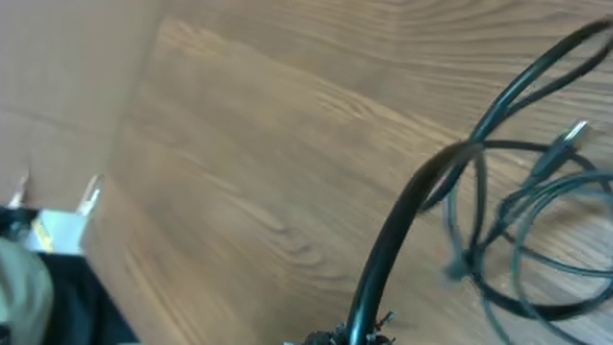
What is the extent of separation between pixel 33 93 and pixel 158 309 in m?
0.38

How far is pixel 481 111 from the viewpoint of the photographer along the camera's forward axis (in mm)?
394

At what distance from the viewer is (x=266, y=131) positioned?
1.924ft

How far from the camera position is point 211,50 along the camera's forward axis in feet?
2.32

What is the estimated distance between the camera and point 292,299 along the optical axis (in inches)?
19.97

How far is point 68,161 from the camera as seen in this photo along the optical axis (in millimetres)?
848

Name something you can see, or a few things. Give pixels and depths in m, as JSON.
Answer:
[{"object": "coil", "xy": [591, 258], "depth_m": 0.314}]

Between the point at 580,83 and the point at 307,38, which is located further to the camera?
the point at 307,38

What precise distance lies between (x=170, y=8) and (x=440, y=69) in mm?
545

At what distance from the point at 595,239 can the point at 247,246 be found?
0.37 metres

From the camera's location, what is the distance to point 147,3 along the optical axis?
82.6cm

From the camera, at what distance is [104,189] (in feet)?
2.83

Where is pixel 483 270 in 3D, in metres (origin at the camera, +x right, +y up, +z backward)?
(0.139, -0.077, -0.367)

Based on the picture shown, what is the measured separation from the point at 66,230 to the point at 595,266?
0.87m

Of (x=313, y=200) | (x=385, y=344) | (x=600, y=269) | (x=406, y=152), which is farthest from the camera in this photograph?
(x=313, y=200)

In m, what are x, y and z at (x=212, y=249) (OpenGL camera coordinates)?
(-0.114, -0.096, -0.618)

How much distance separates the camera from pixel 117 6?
0.80 meters

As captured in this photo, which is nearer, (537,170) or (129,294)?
(537,170)
